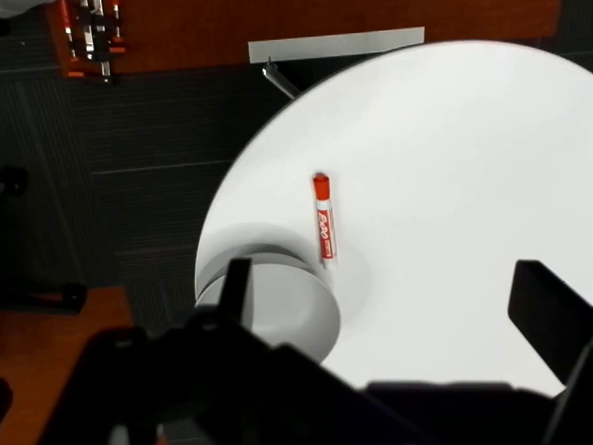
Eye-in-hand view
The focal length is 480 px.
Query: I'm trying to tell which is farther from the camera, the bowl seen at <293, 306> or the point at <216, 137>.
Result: point at <216, 137>
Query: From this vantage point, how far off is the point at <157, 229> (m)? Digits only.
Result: 1.327
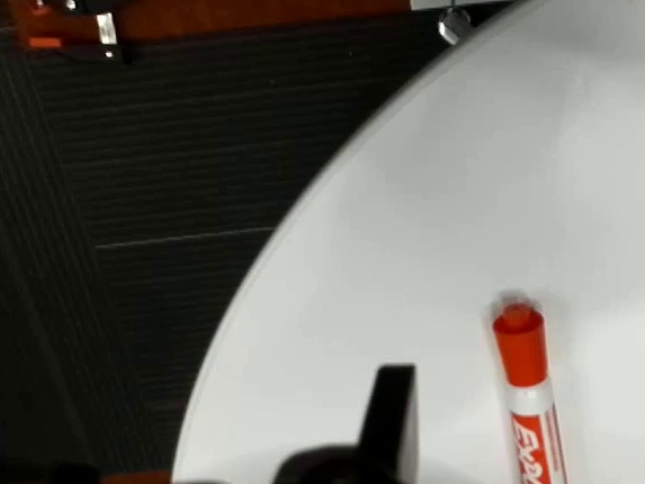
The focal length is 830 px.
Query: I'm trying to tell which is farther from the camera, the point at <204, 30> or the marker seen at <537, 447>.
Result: point at <204, 30>
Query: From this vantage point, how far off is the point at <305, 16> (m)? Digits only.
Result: 0.955
